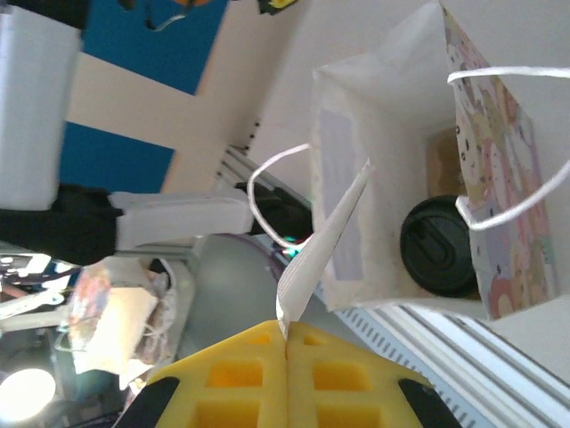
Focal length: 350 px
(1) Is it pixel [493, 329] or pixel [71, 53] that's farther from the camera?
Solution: Pixel [493, 329]
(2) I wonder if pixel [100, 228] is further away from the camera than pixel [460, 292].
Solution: Yes
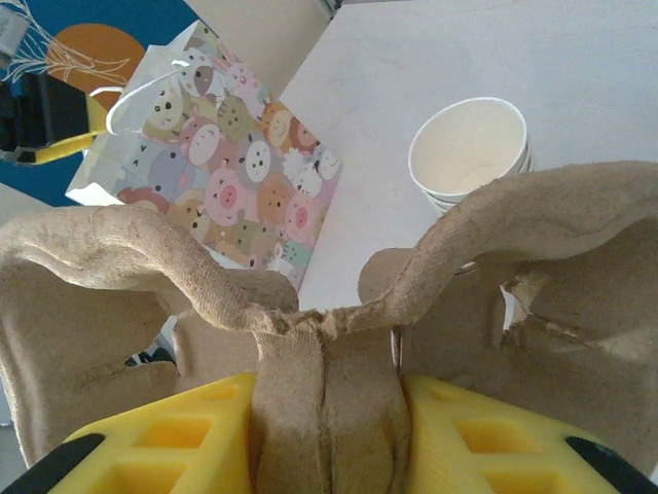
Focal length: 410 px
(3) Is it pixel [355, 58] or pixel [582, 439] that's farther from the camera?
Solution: Pixel [355, 58]
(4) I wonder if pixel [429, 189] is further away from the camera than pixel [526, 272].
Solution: Yes
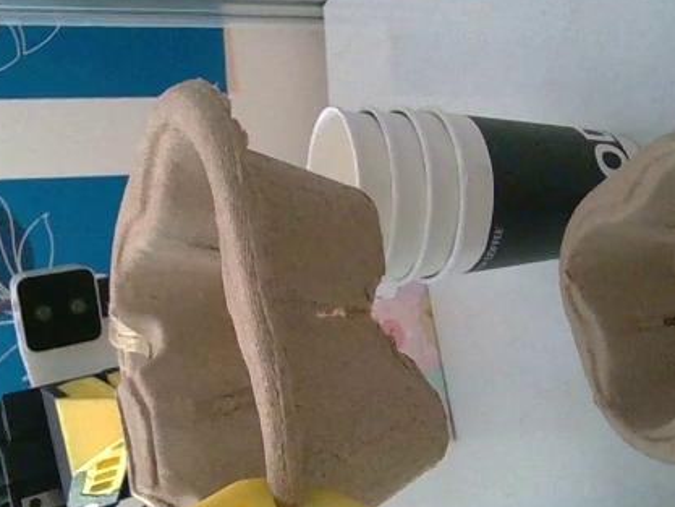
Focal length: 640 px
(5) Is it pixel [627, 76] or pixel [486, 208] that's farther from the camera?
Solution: Pixel [627, 76]
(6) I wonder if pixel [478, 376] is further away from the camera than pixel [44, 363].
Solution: Yes
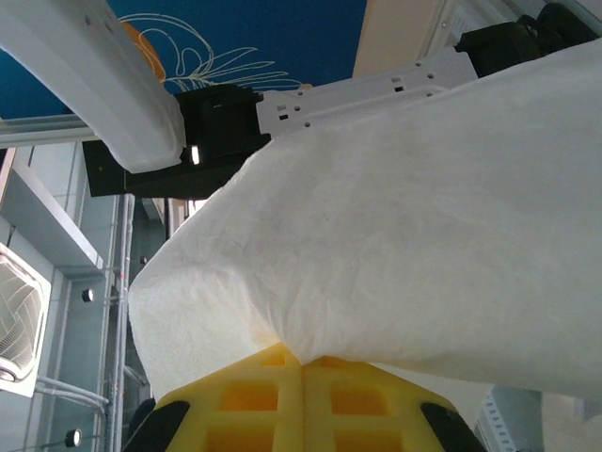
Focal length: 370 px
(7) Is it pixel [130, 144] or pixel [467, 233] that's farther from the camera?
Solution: Pixel [130, 144]
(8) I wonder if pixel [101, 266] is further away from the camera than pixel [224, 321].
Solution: Yes
